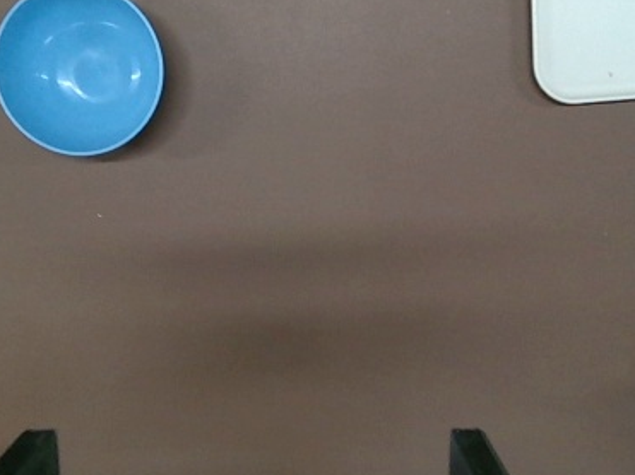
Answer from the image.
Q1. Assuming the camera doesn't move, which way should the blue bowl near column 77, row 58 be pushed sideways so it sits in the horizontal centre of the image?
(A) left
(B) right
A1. (B)

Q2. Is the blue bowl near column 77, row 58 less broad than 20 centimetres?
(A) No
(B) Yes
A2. (B)

